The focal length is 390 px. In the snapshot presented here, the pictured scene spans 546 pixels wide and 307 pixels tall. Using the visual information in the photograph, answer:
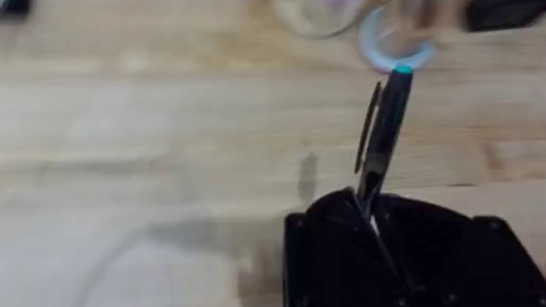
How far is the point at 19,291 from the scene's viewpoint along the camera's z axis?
13.57 inches

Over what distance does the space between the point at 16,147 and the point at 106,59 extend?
122mm

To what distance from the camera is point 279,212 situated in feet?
1.278

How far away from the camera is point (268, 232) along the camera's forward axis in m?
0.383

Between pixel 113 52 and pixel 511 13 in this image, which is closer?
pixel 113 52

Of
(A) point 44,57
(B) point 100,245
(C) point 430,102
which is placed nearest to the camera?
(B) point 100,245

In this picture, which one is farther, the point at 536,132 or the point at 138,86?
the point at 536,132

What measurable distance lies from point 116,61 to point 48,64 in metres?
0.065

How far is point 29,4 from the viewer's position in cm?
40.7

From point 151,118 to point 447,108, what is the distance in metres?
0.323

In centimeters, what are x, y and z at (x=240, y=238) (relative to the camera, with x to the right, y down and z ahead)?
(-3.1, 8.3, 37.8)

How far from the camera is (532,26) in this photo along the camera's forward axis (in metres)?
0.483

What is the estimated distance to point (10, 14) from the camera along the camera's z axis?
1.307 feet

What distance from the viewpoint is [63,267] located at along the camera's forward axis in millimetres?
354

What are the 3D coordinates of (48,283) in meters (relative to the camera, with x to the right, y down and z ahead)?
(-0.201, 0.117, 0.349)

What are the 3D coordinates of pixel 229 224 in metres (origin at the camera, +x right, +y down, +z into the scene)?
(-0.043, 0.070, 0.381)

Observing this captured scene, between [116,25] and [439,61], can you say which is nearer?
[116,25]

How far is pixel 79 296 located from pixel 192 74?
23.9 cm

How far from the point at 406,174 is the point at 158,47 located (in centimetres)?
29.6

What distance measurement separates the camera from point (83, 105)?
39.4 centimetres

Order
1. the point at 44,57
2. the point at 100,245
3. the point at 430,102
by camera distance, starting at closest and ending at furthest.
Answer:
the point at 100,245
the point at 44,57
the point at 430,102

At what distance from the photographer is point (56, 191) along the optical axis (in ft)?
1.217

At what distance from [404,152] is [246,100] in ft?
0.590
